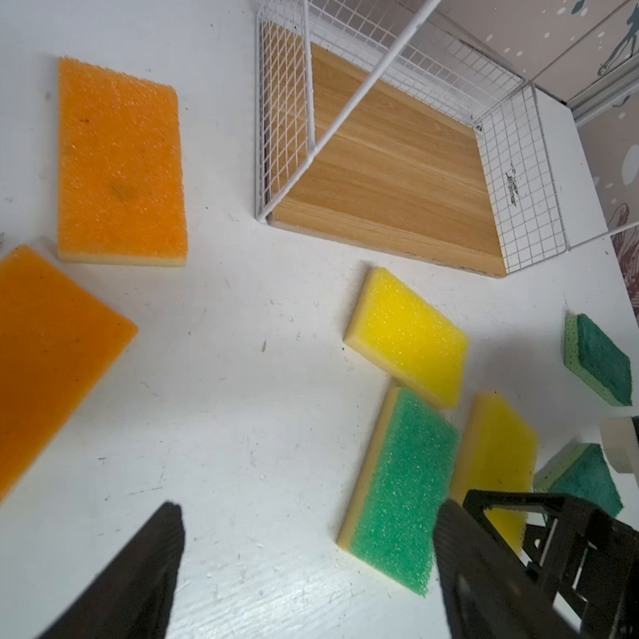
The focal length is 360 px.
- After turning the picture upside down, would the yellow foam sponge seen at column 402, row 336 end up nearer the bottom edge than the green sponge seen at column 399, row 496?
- Yes.
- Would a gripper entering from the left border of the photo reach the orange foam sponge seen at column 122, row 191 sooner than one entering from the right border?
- Yes.
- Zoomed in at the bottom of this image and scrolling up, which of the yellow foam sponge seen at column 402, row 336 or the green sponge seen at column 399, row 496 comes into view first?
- The green sponge.
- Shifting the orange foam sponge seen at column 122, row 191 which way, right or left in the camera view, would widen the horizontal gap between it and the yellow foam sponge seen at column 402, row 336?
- Left.
